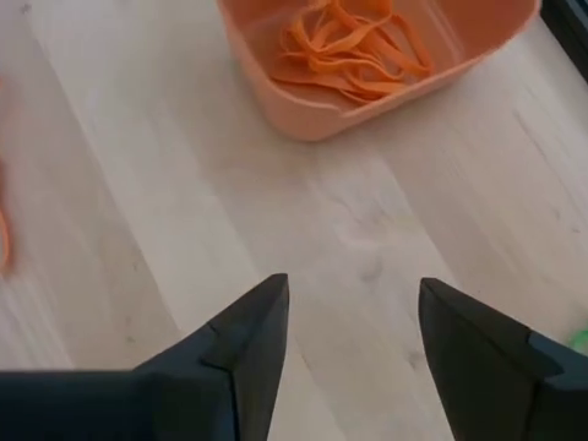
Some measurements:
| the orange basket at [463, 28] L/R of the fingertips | Right |
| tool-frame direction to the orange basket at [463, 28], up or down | Up |
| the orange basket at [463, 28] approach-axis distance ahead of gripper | 17.6 centimetres |
